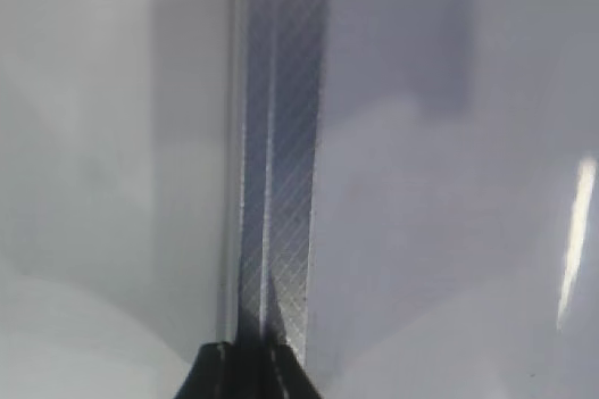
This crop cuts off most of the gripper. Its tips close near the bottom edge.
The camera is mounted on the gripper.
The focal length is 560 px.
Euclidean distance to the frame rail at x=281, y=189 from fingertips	1.7in
